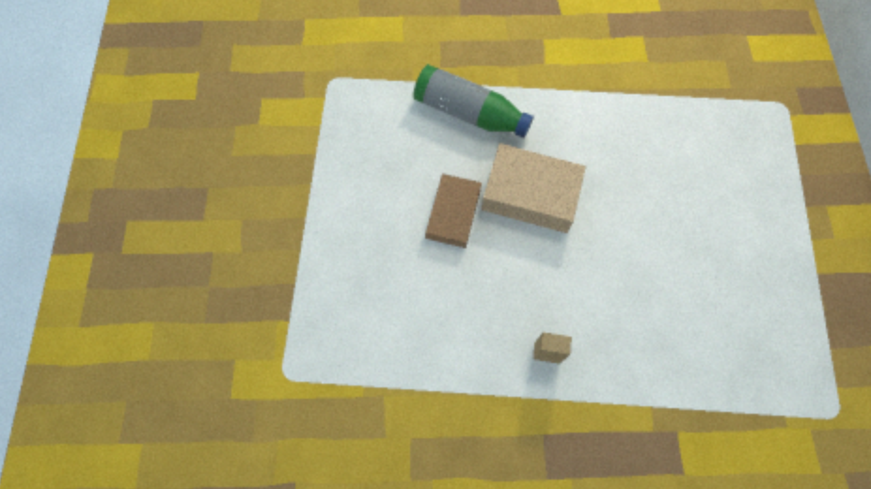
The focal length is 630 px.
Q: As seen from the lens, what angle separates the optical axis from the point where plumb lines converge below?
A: 19 deg
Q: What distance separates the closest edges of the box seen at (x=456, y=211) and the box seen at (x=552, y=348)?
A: 13.3cm
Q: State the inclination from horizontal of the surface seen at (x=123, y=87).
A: 0 deg
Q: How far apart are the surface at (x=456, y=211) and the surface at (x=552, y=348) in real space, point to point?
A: 19.6cm
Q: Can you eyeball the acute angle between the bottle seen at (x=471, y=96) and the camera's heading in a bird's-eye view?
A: 62 deg
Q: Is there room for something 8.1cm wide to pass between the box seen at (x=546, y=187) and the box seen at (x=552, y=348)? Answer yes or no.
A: yes
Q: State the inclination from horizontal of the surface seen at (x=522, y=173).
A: 0 deg
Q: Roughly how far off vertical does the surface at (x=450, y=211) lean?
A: 90 deg
